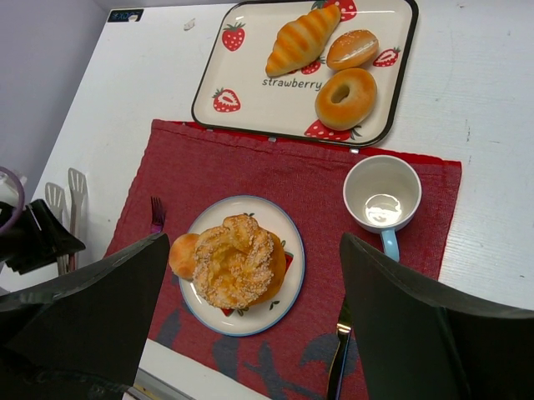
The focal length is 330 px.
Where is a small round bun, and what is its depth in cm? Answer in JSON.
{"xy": [182, 264], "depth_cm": 48.3}
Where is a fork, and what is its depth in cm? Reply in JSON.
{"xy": [158, 210], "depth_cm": 57.6}
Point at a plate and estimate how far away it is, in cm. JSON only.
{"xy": [277, 106], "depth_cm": 55.3}
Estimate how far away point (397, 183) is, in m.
0.400
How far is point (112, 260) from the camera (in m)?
0.106
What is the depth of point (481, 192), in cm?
41.4
